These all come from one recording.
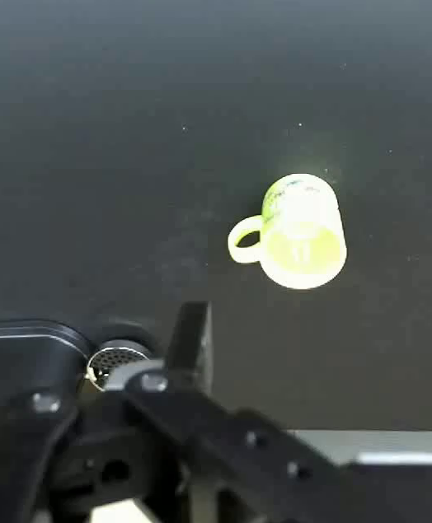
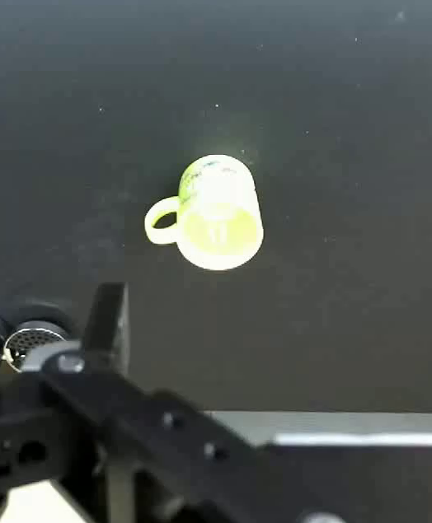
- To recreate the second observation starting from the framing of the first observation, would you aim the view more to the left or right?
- Right.
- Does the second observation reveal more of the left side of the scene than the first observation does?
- No.
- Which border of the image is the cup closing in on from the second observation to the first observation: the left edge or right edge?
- Right edge.
